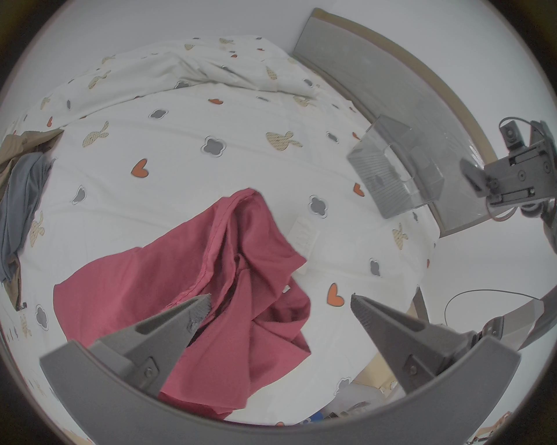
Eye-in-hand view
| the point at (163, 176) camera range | 0.21 m |
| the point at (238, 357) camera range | 0.13 m |
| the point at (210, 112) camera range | 0.28 m |
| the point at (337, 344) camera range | 0.21 m |
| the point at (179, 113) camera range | 0.26 m |
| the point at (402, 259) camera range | 0.33 m |
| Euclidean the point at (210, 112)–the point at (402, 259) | 0.61 m |
